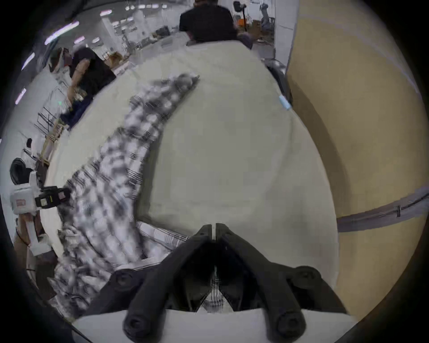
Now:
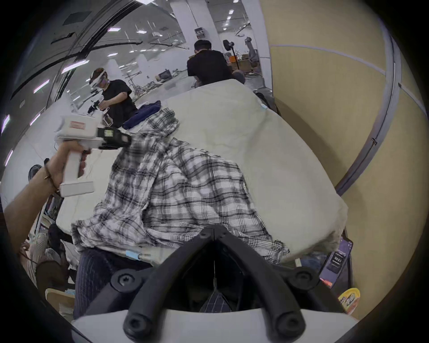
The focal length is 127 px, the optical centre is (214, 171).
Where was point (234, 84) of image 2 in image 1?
[238, 49]
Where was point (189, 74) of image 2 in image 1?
[180, 30]
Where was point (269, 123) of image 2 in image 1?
[292, 162]
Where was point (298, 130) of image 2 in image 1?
[310, 130]
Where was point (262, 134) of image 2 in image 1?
[273, 200]
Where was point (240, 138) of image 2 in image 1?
[224, 201]
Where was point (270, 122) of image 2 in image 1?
[295, 160]
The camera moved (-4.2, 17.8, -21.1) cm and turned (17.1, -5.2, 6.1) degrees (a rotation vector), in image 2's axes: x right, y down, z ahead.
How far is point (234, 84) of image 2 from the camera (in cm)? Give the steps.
Same point in image 1: (238, 49)
Lens distortion: too large to triangulate
Estimated depth ≈ 76.2 cm
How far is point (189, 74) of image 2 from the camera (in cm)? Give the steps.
Same point in image 1: (180, 30)
Lens distortion: too large to triangulate
Estimated depth ≈ 118.5 cm
